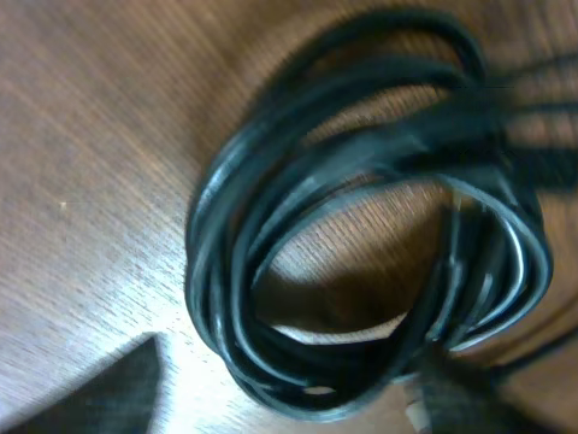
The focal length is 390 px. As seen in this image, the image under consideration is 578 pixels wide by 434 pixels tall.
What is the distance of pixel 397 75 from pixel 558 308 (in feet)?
0.49

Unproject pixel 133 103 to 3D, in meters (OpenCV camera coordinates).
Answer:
(-0.043, -0.032, 0.109)

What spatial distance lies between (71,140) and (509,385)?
0.24 meters

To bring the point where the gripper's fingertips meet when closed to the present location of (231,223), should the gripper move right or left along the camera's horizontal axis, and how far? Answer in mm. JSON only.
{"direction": "left", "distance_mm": 18}

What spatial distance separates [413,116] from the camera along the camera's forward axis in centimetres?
11.3

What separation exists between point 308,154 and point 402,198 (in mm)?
45

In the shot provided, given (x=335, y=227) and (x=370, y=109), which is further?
(x=335, y=227)

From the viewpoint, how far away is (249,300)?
12.8cm

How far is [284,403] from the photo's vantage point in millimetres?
142

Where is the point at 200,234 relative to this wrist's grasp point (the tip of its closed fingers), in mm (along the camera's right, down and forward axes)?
(-28, -29, 22)

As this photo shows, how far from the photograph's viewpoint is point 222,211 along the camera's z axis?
0.11 m

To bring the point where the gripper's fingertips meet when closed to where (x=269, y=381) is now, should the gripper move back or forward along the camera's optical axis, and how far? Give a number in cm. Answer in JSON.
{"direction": "forward", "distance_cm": 4.4}

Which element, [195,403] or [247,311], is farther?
[195,403]

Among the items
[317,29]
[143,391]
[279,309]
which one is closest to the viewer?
[143,391]

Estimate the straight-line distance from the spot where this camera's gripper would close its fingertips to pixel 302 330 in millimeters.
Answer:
68

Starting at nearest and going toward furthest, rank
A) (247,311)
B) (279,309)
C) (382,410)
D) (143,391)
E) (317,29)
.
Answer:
(143,391), (317,29), (247,311), (279,309), (382,410)

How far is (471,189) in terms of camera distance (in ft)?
0.38

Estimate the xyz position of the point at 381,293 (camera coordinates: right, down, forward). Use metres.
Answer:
(0.038, 0.031, 0.159)

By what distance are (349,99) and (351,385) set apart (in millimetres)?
103

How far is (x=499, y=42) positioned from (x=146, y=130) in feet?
0.36

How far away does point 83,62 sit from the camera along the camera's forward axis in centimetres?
10.2

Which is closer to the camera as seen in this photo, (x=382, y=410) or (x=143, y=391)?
(x=143, y=391)

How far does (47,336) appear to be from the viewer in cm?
14.3

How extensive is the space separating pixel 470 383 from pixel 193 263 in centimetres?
8.1

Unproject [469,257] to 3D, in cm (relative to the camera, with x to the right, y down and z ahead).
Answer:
(6.6, 1.5, 14.1)

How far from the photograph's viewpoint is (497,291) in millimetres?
142

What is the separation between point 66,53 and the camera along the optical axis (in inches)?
3.96
